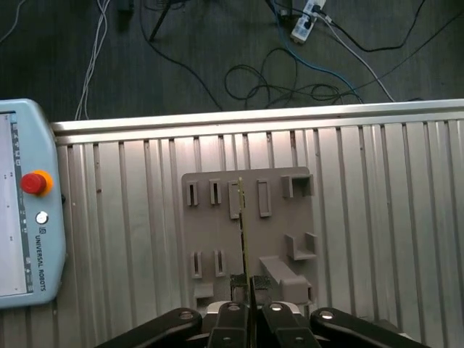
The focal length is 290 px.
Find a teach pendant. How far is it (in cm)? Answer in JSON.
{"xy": [25, 217], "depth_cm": 40.8}
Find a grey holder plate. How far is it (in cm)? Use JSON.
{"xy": [290, 210], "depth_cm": 46.6}
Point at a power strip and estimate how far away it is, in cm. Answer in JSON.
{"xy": [303, 22], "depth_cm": 133.1}
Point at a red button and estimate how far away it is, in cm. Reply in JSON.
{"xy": [32, 183], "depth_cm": 38.6}
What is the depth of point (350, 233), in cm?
47.9
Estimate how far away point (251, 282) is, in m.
0.15
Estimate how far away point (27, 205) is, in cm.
40.4
